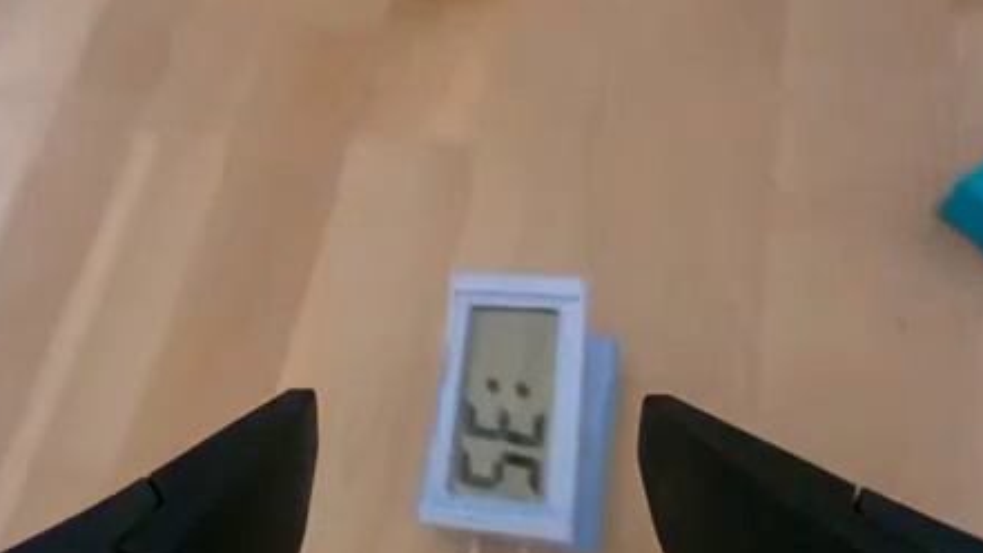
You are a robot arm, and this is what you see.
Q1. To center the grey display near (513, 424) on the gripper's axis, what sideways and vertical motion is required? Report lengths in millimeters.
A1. 15 millimeters to the right, then 31 millimeters down

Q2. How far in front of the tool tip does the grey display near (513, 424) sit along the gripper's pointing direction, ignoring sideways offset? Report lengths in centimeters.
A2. 5.2 centimeters

